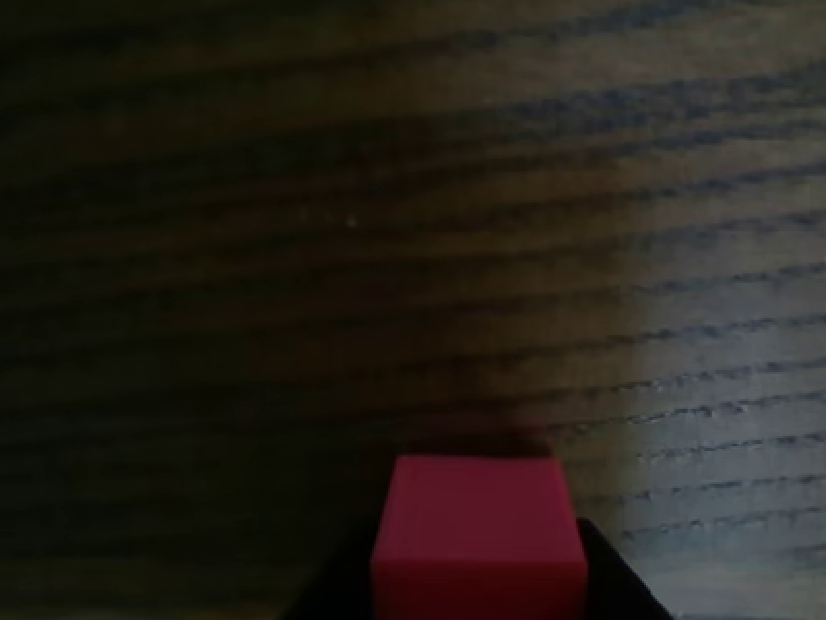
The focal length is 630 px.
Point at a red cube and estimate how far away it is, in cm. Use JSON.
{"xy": [476, 560], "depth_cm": 7.7}
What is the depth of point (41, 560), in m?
0.101
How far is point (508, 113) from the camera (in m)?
0.089
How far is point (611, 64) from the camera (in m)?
0.090
